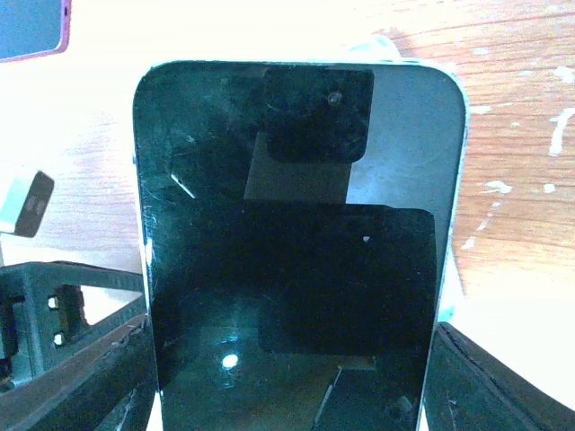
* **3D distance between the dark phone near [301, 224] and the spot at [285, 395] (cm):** 4.6
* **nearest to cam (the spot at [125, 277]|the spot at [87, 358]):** spot at [87, 358]
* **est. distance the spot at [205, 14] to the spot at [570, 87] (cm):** 22.1
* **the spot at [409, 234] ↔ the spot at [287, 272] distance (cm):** 2.9
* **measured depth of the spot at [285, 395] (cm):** 9.0
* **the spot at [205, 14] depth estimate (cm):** 24.6
